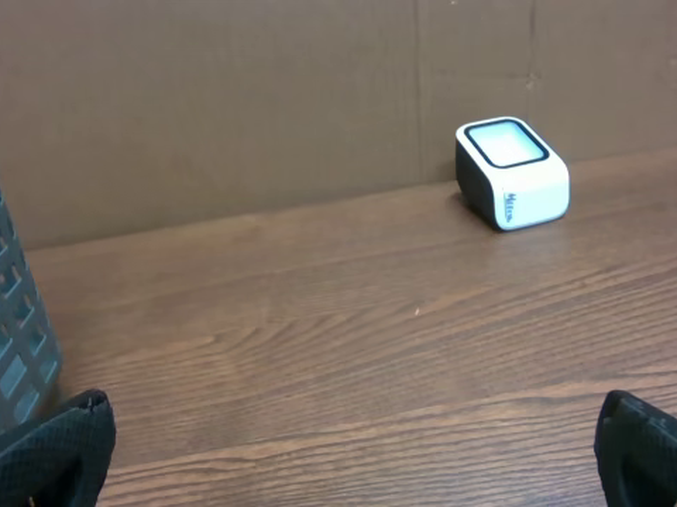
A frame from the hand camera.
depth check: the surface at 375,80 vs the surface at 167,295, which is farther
surface at 375,80
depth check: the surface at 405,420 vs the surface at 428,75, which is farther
surface at 428,75
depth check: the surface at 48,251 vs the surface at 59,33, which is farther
surface at 48,251
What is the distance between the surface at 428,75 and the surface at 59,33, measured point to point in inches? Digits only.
16.6
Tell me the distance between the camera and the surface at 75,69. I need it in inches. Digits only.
20.8
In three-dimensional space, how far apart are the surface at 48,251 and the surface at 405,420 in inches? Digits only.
20.9
